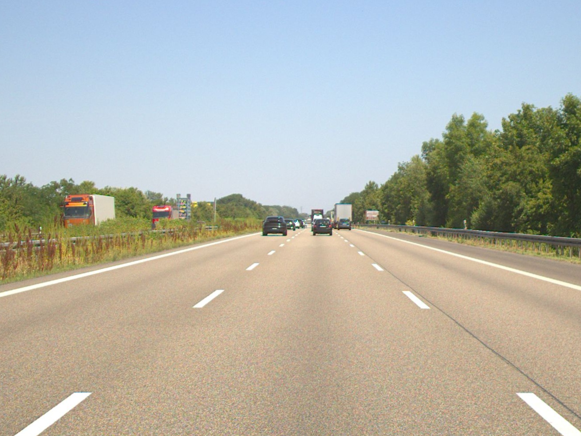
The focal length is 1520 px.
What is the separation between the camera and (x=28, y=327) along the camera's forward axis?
2067 cm

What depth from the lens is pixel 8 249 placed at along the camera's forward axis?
39020 millimetres

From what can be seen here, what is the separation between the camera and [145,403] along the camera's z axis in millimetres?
12482

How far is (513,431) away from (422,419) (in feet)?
3.06

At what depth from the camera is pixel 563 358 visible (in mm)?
16605

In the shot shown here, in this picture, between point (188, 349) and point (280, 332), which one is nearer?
point (188, 349)

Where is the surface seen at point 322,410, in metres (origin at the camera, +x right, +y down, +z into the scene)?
(0.25, 1.54, 12.27)

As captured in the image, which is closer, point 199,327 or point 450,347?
point 450,347

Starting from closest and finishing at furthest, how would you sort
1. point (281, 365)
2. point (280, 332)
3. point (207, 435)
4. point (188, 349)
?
point (207, 435)
point (281, 365)
point (188, 349)
point (280, 332)

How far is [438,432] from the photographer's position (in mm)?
10901

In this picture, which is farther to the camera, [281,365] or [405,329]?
[405,329]

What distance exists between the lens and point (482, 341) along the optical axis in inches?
742

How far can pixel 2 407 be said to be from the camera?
12285mm

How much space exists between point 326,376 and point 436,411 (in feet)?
8.73

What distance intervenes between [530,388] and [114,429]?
441 cm

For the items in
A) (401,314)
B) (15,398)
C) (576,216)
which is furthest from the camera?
(576,216)

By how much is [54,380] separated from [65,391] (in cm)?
86

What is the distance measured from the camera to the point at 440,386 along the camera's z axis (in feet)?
45.5

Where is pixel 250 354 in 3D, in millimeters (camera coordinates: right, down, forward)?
(-441, 1511, 16881)

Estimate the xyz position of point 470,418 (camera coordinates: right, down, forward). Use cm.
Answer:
(139, 154, 1175)

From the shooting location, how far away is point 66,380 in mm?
14237

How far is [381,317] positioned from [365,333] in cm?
322

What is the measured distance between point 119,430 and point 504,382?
461 centimetres
